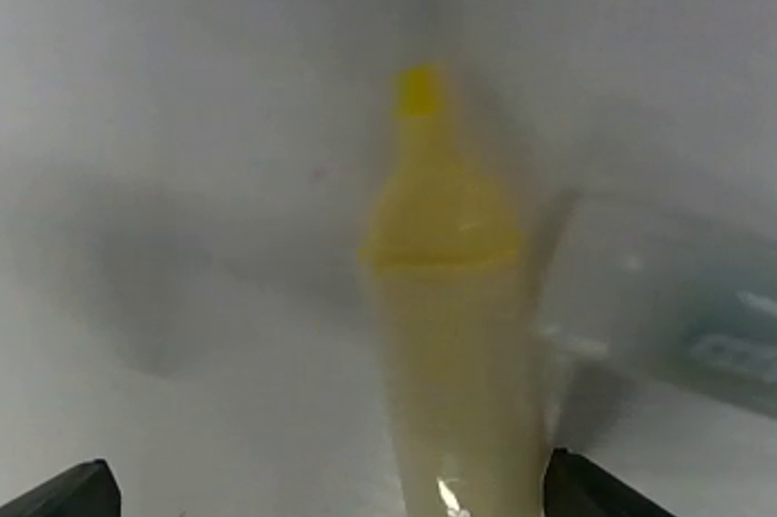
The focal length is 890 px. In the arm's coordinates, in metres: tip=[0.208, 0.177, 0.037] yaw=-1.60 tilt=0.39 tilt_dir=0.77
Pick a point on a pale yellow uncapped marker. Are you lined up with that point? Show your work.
Pale yellow uncapped marker: at (457, 401)
Where the gripper would land: (351, 429)
Error right in the image ≈ 0.020 m
Error up in the image ≈ 0.015 m
Image right, in the arm's axes = (cos(yaw), sin(yaw)) = (cos(-1.60), sin(-1.60)) = (-0.029, -1.000)
Image up, in the arm's axes = (-sin(yaw), cos(yaw)) = (1.000, -0.029)
Move = error right × image right + error up × image up = 0.020 × (-0.029, -1.000) + 0.015 × (1.000, -0.029) = (0.014, -0.020) m
Goal = tip + move = (0.208, 0.177) + (0.014, -0.020) = (0.222, 0.157) m
Distance to move = √(0.014² + (-0.020)²) = 0.024 m
Lined up (within 0.02 m)? 0.024 ≥ 0.02, so no
